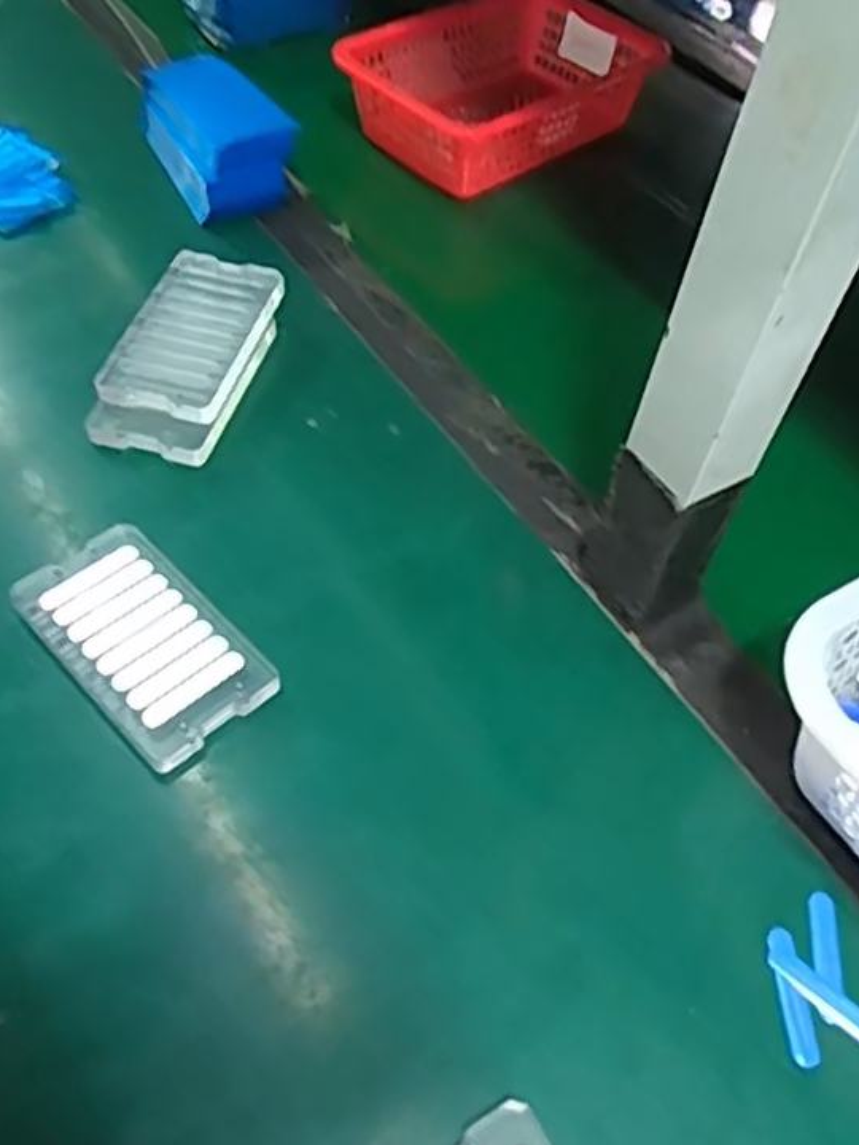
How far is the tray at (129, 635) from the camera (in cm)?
44.8
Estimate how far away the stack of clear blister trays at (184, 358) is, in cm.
55.4
